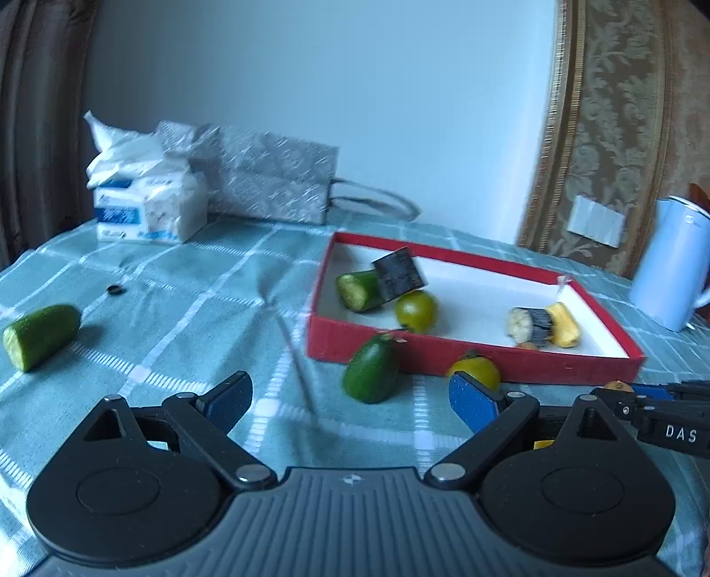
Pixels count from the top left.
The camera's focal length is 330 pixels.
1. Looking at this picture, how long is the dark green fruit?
46 mm
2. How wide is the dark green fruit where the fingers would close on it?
30 mm
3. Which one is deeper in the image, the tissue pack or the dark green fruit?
The tissue pack
